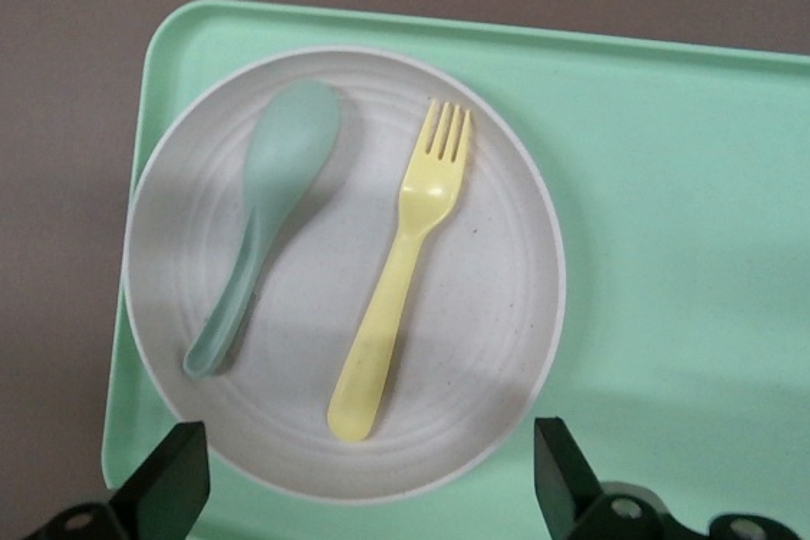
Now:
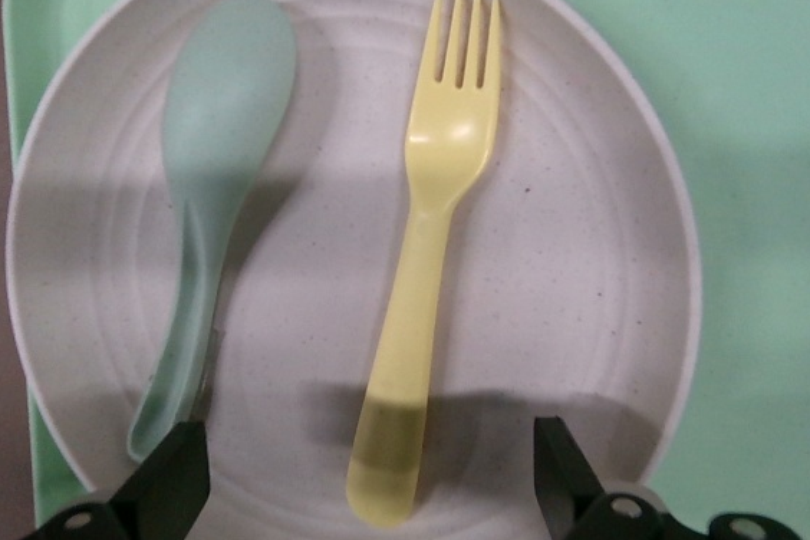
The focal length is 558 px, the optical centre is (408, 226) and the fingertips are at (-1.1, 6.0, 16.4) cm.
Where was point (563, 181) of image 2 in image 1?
[498, 229]
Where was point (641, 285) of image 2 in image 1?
[535, 302]
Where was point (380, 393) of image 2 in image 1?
[359, 351]
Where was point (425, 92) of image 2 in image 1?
[418, 159]
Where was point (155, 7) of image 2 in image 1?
[254, 79]
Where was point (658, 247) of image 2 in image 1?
[546, 280]
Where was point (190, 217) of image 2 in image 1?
[253, 218]
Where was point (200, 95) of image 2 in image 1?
[274, 140]
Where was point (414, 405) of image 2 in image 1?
[381, 362]
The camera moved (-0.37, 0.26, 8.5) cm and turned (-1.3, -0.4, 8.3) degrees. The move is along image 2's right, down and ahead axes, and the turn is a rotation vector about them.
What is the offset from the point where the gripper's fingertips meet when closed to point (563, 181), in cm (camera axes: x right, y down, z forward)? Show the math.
Same point in image 1: (498, 229)
Lens distortion: small
With the camera's turn undone = (498, 229) rotated by (1.3, 0.4, -8.3) degrees = (501, 203)
Disparity in x = 501 - 563 = -62 px
Pixels from centre = 501 - 408 = 93 px
Depth = (focal length * move right - pixels from centre * move ahead) / disparity = (558 * (-0.37) - 93 * 8.5) / (-62) = (-206.46 - 790.5) / (-62) = -996.96 / (-62) = 16.1 cm
Right of the camera = (x - centre x) * depth / focal length = (563 - 408) * 16.1 / 558 = 4.5 cm
Down from the camera = (y - centre y) * depth / focal length = (181 - 226) * 16.1 / 558 = -1.3 cm
From the fingertips = (right, down, depth) - fingertips = (4.5, -1.3, 16.1) - (-1.1, 6.0, 16.4) = (5.6, -7.3, -0.3) cm
Between the fingers? no
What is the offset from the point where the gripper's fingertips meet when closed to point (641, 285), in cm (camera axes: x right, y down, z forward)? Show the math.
Same point in image 1: (535, 302)
Lens distortion: small
With the camera's turn undone = (535, 302) rotated by (1.3, 0.4, -8.3) degrees = (548, 270)
Disparity in x = 548 - 641 = -93 px
Pixels from centre = 548 - 408 = 140 px
Depth = (focal length * move right - pixels from centre * move ahead) / disparity = (558 * (-0.37) - 140 * 8.5) / (-93) = (-206.46 - 1190) / (-93) = -1396.46 / (-93) = 15.0 cm
Right of the camera = (x - centre x) * depth / focal length = (641 - 408) * 15.0 / 558 = 6.3 cm
Down from the camera = (y - centre y) * depth / focal length = (285 - 226) * 15.0 / 558 = 1.6 cm
From the fingertips = (right, down, depth) - fingertips = (6.3, 1.6, 15.0) - (-1.1, 6.0, 16.4) = (7.4, -4.4, -1.4) cm
Between the fingers? no
